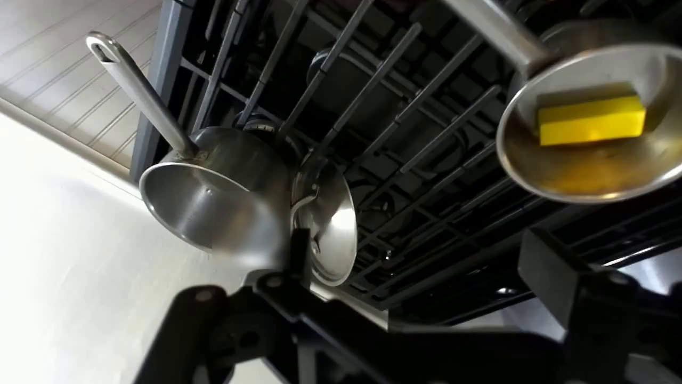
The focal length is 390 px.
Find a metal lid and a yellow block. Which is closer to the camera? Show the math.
Metal lid: pixel (339, 223), depth ≈ 50.4 cm
Yellow block: pixel (592, 122), depth ≈ 35.3 cm
Comparison: 35.3 < 50.4
Answer: yellow block
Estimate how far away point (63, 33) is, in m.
0.817
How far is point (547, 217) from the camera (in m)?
0.491
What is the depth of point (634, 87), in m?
0.344
